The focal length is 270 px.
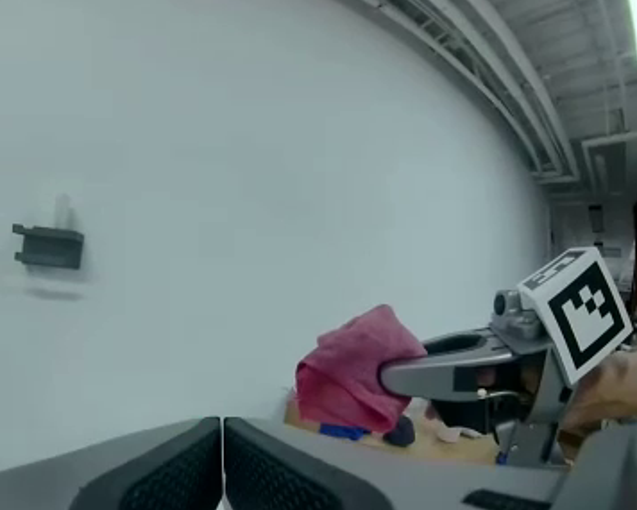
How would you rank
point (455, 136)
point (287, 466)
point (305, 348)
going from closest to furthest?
point (287, 466) → point (305, 348) → point (455, 136)

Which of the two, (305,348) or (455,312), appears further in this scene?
(455,312)

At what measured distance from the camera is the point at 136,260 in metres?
0.60

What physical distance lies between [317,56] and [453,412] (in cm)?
124.2

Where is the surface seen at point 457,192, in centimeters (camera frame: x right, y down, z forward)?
(80.3, -36.0, 158.8)

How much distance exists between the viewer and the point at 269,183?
85.2 cm

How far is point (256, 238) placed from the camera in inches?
32.21

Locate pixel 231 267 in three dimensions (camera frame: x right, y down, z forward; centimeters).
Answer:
(-25.1, 3.5, 76.6)

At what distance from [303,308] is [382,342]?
71.0 centimetres

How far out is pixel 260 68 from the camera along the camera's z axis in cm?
86.1

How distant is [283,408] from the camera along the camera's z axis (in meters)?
0.86

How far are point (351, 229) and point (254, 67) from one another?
26.58 inches

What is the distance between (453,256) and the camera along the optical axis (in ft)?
5.00

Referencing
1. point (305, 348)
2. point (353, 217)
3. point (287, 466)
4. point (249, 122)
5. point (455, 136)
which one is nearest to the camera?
point (287, 466)

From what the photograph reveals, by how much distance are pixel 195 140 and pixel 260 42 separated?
1.649ft

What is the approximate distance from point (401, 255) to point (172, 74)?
1.10m

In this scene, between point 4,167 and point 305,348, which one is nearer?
point 4,167

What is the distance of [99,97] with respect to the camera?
54.5 centimetres

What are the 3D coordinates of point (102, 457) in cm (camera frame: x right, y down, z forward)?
(-5.8, 5.9, 4.8)

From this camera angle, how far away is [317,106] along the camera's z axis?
0.99 m

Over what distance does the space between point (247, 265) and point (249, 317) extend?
0.531 feet

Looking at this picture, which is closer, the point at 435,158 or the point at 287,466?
the point at 287,466

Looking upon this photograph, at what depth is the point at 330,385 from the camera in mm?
212
